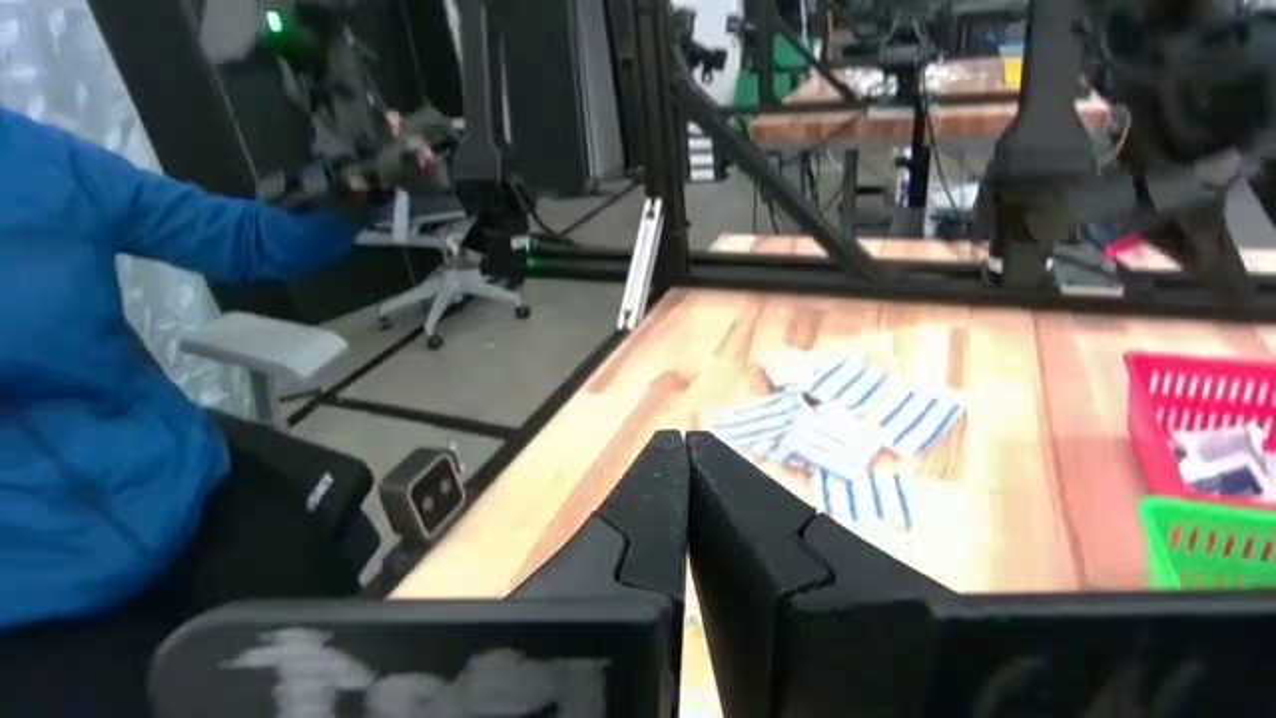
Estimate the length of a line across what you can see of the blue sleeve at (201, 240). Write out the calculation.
Real size ≈ 8.8 cm
Endpoints: (193, 271), (214, 196)
Apparent size = √((214 − 193)² + (271 − 196)²) = 78 px
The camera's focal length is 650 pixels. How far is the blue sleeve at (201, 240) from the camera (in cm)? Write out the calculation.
Depth = focal length × real size / apparent size = 650 × 8.8 / 78 = 73.3 cm
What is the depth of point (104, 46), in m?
1.815
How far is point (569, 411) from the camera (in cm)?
56.4
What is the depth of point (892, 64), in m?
1.444
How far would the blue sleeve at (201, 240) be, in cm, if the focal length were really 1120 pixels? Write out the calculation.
Depth = focal length × real size / apparent size = 1120 × 8.8 / 78 = 126.4 cm
